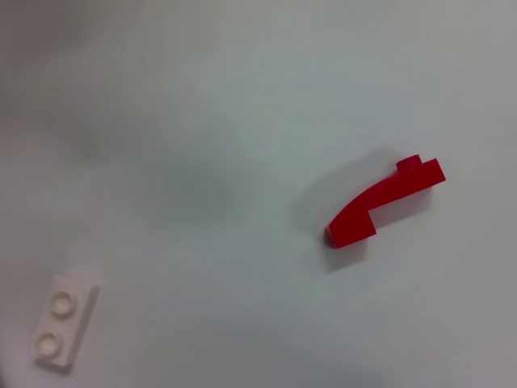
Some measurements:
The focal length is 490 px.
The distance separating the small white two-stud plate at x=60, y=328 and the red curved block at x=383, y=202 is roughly 5 inches.
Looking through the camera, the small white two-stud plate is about 7 inches away.
